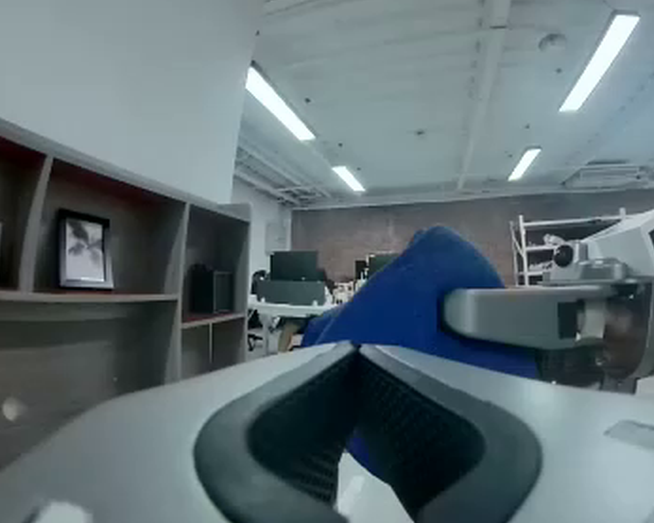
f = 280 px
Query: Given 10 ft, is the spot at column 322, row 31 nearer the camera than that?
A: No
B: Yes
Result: B
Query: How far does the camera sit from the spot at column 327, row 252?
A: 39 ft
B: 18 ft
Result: B
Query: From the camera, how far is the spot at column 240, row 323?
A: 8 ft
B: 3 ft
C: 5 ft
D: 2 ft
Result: B
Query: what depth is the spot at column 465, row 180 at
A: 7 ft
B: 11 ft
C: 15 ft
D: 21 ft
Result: C
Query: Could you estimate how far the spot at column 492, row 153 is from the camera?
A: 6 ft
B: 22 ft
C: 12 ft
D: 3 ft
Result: C
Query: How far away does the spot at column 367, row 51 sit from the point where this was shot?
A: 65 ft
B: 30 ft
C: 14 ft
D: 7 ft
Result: D
